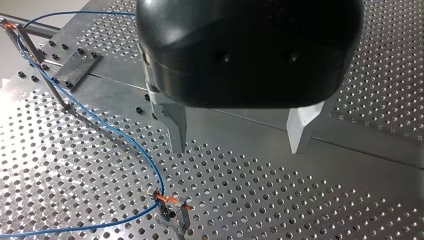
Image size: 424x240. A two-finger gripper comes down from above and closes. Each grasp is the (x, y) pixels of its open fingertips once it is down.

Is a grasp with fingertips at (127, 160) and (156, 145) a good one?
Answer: Yes

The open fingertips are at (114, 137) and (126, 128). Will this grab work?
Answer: No

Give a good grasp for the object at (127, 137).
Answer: [[132, 155], [146, 144]]

